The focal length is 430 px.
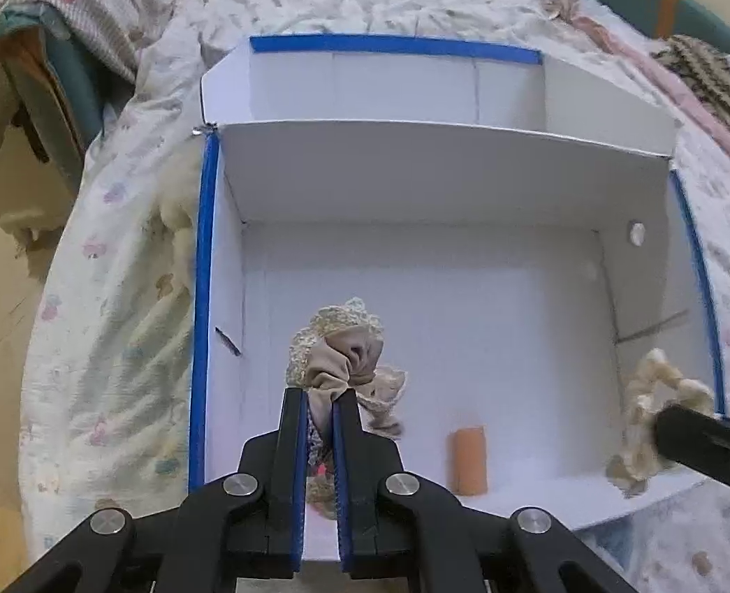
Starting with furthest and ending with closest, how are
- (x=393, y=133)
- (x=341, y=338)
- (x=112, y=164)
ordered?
(x=112, y=164) > (x=393, y=133) > (x=341, y=338)

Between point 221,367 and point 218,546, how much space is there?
0.600ft

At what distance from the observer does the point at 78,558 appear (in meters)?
0.051

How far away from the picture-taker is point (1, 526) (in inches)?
18.37

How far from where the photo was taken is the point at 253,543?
0.222 ft

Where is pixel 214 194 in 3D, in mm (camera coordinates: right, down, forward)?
(-81, -56, 220)

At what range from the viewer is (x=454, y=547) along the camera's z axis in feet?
0.212

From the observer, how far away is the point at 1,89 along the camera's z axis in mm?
355

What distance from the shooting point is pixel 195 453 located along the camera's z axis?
0.177 m

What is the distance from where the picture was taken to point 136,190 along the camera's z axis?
38.3 cm

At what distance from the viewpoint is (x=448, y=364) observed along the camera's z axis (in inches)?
12.68

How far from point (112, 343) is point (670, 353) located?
17.68 inches

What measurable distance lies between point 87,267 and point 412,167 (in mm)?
292

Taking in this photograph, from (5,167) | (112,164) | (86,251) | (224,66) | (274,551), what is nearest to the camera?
(274,551)

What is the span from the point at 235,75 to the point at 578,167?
10.93 inches

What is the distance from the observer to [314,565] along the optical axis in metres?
0.251

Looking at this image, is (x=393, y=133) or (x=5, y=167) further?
(x=5, y=167)

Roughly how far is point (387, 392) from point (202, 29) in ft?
1.934

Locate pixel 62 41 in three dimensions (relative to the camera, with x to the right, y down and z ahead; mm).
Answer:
(-330, -288, 329)

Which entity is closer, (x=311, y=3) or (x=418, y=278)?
(x=418, y=278)

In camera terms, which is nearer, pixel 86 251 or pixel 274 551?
pixel 274 551

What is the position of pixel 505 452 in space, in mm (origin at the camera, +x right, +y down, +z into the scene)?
(110, 120, 305)

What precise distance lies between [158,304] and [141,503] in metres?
0.167
